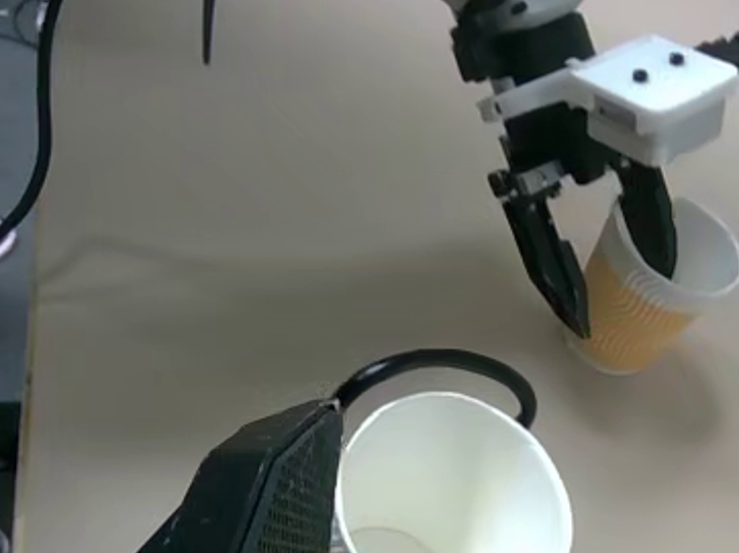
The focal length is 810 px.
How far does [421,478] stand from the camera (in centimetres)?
28.1

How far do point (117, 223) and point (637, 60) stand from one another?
257 millimetres

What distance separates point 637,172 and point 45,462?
0.935 feet

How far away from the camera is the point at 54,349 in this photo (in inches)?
14.16

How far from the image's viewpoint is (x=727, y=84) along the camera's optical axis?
28.9cm

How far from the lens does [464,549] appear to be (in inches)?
11.17

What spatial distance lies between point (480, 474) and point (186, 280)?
0.632 feet

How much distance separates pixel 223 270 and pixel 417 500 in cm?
17.5

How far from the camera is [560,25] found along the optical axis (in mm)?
333

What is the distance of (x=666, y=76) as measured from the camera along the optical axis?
0.292 m

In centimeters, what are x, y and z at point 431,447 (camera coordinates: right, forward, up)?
(2.1, 27.1, -5.9)

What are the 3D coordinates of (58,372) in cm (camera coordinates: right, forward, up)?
(-13.0, 35.3, -4.1)

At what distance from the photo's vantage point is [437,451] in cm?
27.3

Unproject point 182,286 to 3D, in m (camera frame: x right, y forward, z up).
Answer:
(-0.089, 0.399, -0.006)

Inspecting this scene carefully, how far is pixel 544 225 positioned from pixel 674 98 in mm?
85

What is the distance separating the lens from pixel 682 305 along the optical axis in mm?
379

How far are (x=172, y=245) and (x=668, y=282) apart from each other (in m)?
0.243

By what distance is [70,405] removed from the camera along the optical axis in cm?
34.6
